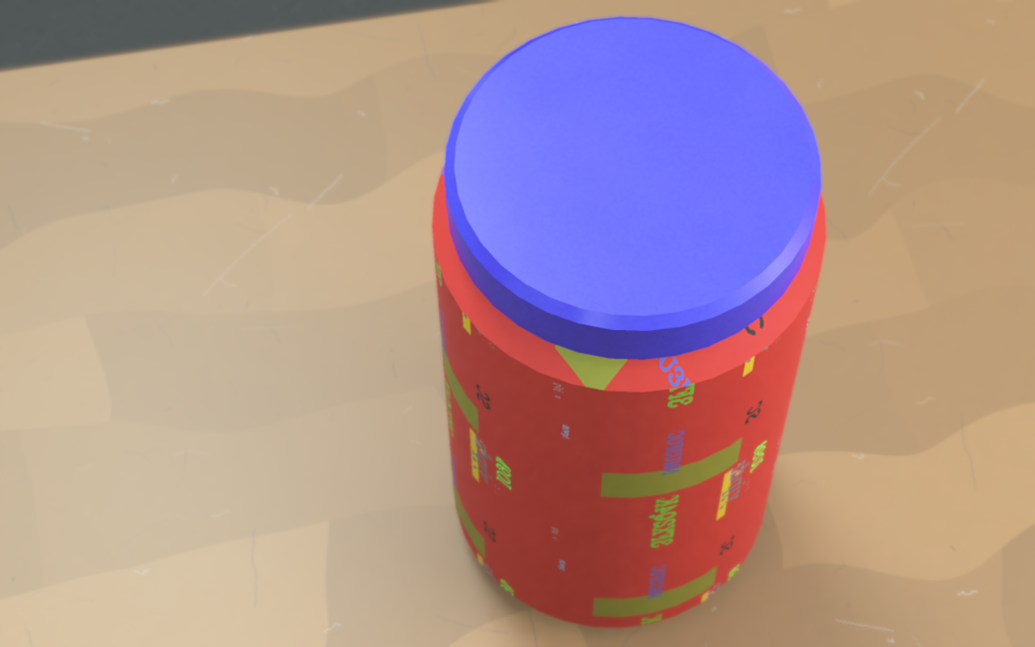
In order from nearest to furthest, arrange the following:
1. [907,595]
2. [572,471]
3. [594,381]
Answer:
[594,381] → [572,471] → [907,595]

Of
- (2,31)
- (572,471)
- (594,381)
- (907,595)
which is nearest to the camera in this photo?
(594,381)

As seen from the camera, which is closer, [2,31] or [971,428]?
[971,428]

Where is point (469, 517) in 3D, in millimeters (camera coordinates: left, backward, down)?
(11, -489, 46)

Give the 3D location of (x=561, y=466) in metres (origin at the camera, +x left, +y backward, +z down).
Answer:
(-0.009, -0.423, 0.029)

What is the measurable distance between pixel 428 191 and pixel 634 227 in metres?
0.19

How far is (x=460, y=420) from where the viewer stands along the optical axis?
448mm

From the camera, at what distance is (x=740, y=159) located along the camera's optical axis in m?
0.39

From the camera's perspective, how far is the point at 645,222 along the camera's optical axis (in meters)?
0.38

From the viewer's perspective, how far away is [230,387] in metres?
0.54

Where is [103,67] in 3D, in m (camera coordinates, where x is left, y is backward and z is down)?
(0.117, -0.586, -0.072)

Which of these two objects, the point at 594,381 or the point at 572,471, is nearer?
the point at 594,381

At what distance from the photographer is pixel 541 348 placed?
391 millimetres

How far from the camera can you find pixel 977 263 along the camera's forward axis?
0.55 meters

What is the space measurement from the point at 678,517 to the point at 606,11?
0.20m

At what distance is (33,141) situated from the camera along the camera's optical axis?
22.57 inches

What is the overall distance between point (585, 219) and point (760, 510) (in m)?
0.13

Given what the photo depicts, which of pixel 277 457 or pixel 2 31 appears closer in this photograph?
pixel 277 457

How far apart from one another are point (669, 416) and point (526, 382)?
2.8 centimetres

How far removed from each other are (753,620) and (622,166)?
6.12 inches

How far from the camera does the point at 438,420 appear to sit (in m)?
0.53

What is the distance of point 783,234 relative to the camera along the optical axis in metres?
0.38
